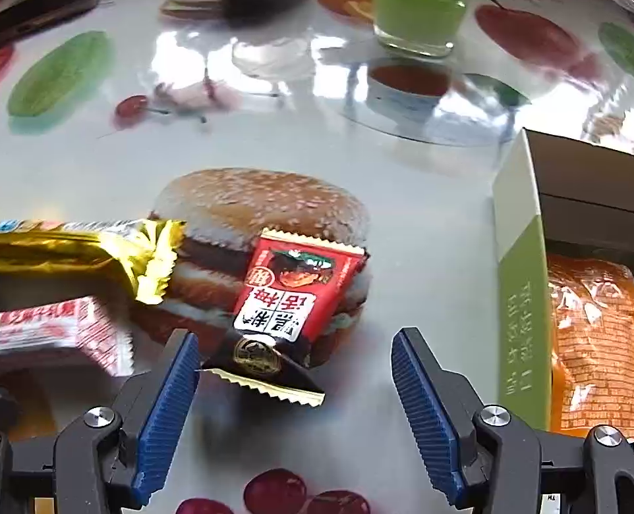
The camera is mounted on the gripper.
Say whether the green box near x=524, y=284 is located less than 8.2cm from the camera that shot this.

no

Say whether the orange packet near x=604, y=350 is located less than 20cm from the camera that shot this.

yes

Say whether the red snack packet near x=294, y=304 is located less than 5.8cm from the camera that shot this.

no

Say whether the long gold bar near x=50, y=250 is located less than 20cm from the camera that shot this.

yes

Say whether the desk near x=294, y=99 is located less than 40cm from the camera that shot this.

yes

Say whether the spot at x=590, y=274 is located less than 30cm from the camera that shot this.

yes

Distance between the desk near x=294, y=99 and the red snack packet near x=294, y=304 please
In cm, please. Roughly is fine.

11cm

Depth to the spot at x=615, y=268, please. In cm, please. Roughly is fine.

14cm

